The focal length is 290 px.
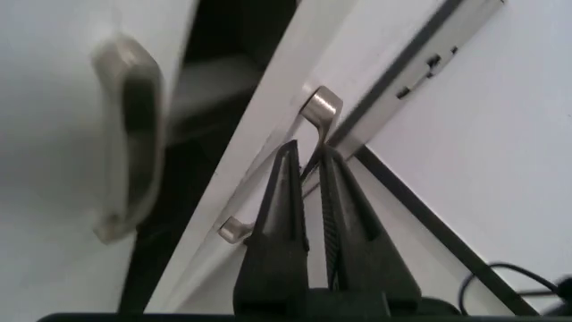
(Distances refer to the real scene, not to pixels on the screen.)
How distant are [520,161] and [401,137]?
14.59 inches

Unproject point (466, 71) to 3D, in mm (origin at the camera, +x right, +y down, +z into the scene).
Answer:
(572, -295, 907)

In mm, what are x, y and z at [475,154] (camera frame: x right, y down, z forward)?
(660, -37, 994)

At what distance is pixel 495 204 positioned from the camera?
1.017m

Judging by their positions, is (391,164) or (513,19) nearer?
(513,19)

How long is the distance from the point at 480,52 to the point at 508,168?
39.3 cm

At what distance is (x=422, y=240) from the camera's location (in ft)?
3.502

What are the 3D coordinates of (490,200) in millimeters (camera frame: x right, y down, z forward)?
(731, 127, 1023)

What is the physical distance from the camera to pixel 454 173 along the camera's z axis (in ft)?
3.479

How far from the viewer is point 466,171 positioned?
103.5cm

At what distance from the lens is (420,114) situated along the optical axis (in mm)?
1014

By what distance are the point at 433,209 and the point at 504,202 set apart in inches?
9.14

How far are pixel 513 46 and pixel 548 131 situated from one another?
276 millimetres

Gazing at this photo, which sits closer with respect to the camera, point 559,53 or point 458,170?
point 559,53

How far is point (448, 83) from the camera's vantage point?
0.940 metres

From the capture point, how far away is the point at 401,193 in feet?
3.660

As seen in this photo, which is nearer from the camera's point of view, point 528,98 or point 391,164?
point 528,98

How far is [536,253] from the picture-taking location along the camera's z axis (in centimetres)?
95.6

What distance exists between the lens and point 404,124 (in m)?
1.034

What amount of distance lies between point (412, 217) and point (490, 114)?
0.436 metres

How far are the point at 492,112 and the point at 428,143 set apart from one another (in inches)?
8.49
